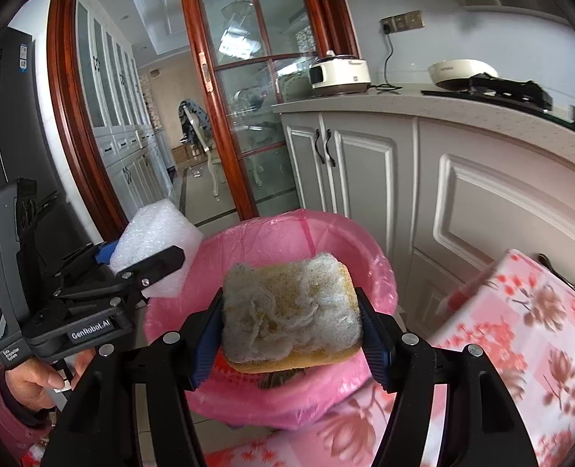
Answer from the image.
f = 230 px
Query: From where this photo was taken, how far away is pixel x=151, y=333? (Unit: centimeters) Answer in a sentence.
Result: Relative to the camera, pixel x=151, y=333 sits at a depth of 17.9 centimeters.
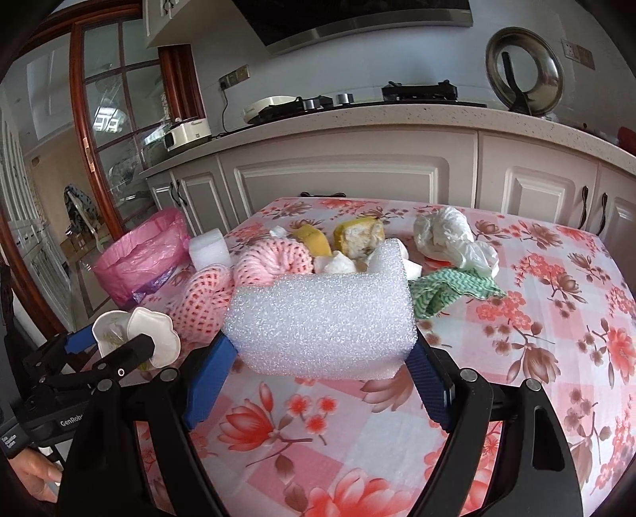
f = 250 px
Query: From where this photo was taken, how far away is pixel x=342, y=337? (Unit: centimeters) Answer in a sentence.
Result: Relative to the camera, pixel x=342, y=337 sits at a depth of 9.6 centimeters.
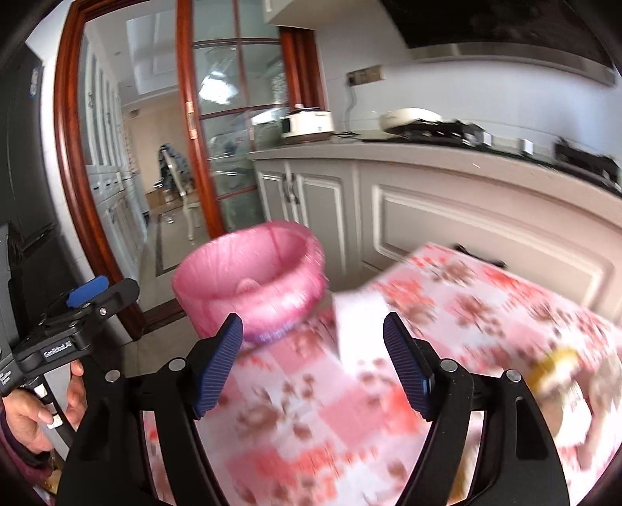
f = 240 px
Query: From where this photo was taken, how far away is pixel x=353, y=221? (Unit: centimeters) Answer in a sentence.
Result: Relative to the camera, pixel x=353, y=221 sits at a depth of 73.5 centimeters.
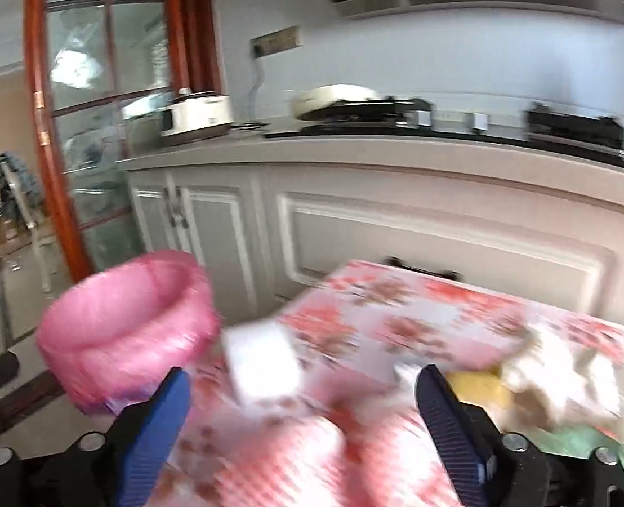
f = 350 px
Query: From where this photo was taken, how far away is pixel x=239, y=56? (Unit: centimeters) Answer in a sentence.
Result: Relative to the camera, pixel x=239, y=56 sits at a depth of 135.9 centimeters.
